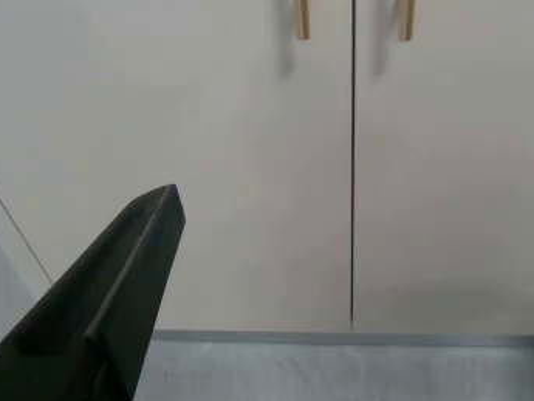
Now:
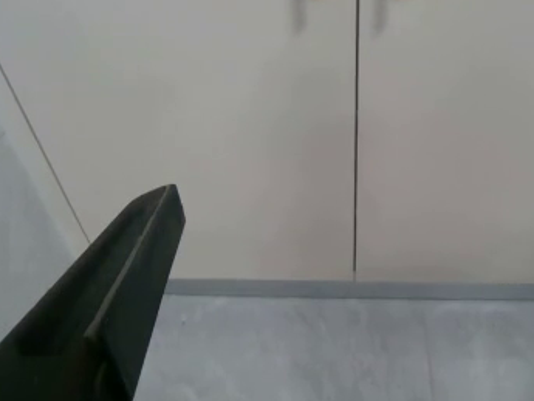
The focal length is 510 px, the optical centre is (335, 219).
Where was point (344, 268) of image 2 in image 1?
[340, 317]
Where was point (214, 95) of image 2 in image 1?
[190, 143]
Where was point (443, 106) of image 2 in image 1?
[452, 155]
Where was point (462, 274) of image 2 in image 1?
[469, 326]
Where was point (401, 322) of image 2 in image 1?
[403, 372]
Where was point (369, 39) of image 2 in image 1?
[367, 83]
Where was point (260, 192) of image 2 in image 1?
[246, 244]
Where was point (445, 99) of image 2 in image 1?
[454, 148]
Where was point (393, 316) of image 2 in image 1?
[394, 365]
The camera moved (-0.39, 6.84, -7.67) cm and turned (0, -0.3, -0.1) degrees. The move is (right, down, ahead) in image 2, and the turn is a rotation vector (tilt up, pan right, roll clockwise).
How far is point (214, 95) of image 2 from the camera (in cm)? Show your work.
In image 1: (190, 143)
Lens distortion: small
With the camera's turn undone = (190, 143) rotated by (0, 0.3, 0.1) degrees = (193, 143)
Shift in y = 143 − 95 = 48 px
Pixels from centre = 143 − 219 = -76 px
Depth = (focal length × move down − pixels from centre × move ahead) ÷ shift = (510 × 6.84 − (-76) × (-7.67)) ÷ 48 = (3488.4 − 582.92) ÷ 48 = 2905.48 ÷ 48 = 60.5 cm
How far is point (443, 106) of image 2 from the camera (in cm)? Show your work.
In image 1: (452, 155)
Lens distortion: small
With the camera's turn undone = (452, 155) rotated by (0, 0.3, 0.1) degrees = (455, 155)
Shift in y = 155 − 106 = 49 px
Pixels from centre = 155 − 219 = -64 px
Depth = (focal length × move down − pixels from centre × move ahead) ÷ shift = (510 × 6.84 − (-64) × (-7.67)) ÷ 49 = (3488.4 − 490.88) ÷ 49 = 2997.52 ÷ 49 = 61.2 cm
